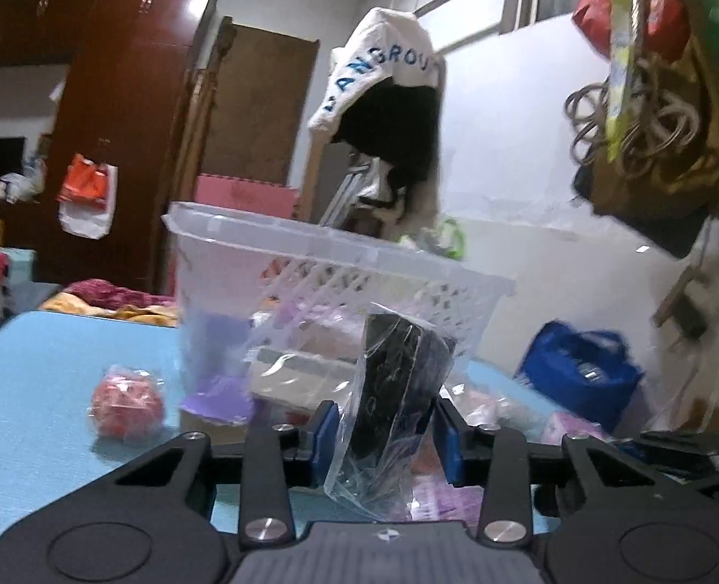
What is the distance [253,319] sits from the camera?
0.784ft

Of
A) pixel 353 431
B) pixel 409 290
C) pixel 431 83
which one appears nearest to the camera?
pixel 353 431

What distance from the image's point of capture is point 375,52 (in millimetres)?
1233

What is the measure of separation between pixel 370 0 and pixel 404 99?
5.788 feet

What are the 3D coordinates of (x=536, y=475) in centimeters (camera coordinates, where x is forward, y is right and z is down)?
(8.8, 4.5, 4.6)

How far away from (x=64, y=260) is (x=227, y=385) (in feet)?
8.008

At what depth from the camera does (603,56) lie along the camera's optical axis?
24.67 inches

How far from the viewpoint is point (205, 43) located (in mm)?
2389

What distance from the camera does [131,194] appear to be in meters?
2.057

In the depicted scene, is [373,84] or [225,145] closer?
[373,84]

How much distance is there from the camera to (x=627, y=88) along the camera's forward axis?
0.458 m

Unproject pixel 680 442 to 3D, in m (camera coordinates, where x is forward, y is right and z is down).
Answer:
(0.183, 0.202, 0.092)

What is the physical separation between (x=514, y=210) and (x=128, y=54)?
2.305m

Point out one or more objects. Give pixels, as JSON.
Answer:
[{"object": "clear plastic bag", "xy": [400, 381]}, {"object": "blue table", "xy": [31, 420]}, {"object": "clear plastic basket", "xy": [329, 269]}]

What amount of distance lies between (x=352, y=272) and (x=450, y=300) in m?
0.095

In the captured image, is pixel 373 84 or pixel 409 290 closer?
pixel 409 290

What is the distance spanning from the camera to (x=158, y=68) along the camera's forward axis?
6.287 feet

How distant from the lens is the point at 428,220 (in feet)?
4.766
